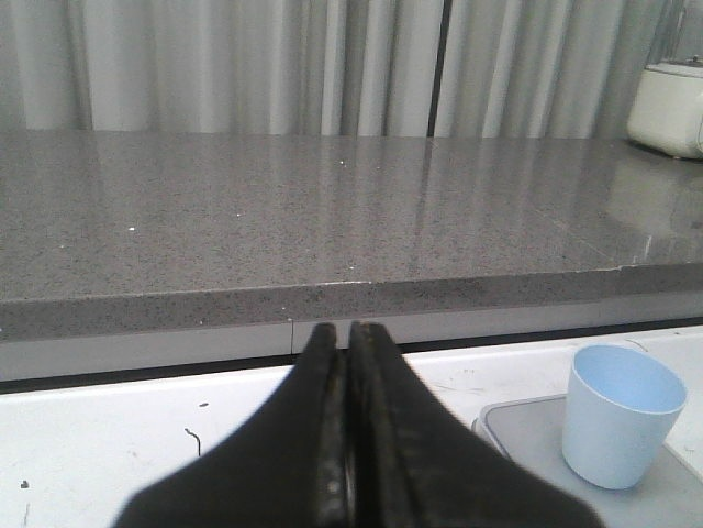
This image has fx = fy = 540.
Work out how far point [71, 226] is from point [86, 268]. (in centimeters) Round it. Don't use digits.
Twelve centimetres
Which of point [231, 99] or point [118, 421] is the shorter distance from the camera?
Point [118, 421]
Who's closer to the camera, point [86, 268] or point [175, 42]?
Point [86, 268]
farther from camera: point [71, 226] or point [210, 52]?
Point [210, 52]
Please determine how far apart point [175, 42] and point [168, 320] are. (in centimeters) Round it. Don't use digits.
Seventy-three centimetres
What's the depth of point [168, 320] in this frame? (in centimeters) Round it. Don't use digits.
Fifty-one centimetres
